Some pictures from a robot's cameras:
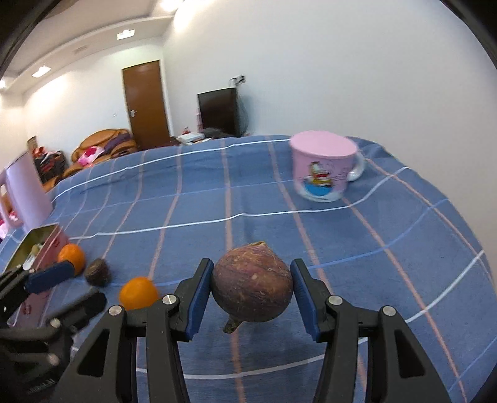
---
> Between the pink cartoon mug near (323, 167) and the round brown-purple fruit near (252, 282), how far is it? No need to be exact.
194 millimetres
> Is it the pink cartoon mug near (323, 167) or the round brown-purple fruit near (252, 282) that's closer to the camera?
The round brown-purple fruit
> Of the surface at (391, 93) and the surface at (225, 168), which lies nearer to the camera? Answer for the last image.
The surface at (225, 168)
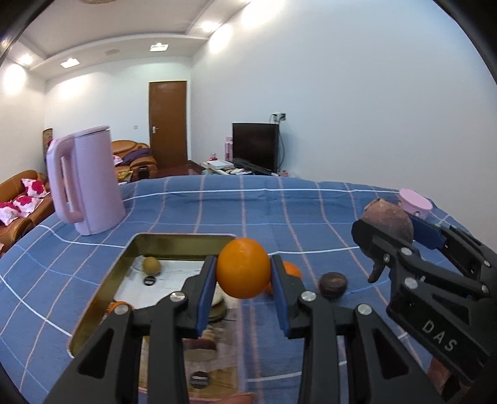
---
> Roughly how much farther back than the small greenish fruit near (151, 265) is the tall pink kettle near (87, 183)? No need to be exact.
51 millimetres
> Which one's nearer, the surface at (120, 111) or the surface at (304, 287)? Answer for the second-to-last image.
The surface at (304, 287)
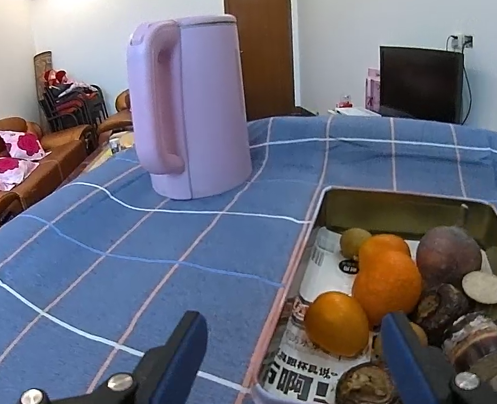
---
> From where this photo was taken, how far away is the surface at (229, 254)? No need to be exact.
268 millimetres
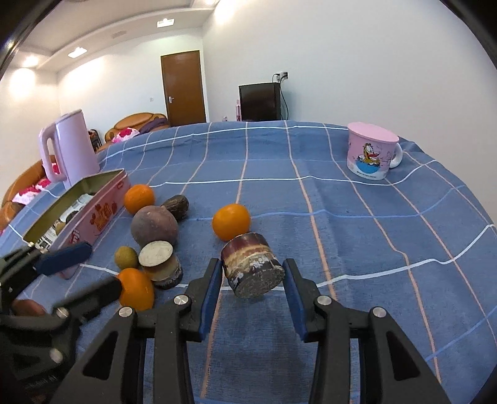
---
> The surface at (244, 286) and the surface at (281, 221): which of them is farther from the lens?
The surface at (281, 221)
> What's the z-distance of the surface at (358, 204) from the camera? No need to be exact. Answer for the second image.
400 millimetres
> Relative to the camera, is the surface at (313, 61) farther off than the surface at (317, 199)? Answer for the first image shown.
Yes
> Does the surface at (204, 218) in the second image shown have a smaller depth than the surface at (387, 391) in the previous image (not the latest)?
No
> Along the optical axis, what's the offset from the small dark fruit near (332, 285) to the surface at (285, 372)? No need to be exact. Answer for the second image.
-75 millimetres
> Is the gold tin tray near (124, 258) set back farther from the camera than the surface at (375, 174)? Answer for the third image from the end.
No
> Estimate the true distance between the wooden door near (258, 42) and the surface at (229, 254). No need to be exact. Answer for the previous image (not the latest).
4239 millimetres
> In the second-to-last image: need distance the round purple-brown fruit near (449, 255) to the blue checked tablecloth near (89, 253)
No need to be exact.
309 millimetres
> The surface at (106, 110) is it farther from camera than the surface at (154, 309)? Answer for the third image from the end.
Yes
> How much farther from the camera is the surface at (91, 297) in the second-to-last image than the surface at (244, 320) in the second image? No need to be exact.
55 millimetres
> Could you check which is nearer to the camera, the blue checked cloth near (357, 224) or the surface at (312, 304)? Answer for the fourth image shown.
The surface at (312, 304)
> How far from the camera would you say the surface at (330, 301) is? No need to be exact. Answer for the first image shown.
72 millimetres
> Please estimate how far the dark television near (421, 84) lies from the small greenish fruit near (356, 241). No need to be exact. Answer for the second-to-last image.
1731 millimetres
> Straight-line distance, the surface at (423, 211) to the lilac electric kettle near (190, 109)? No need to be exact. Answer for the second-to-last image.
257 millimetres
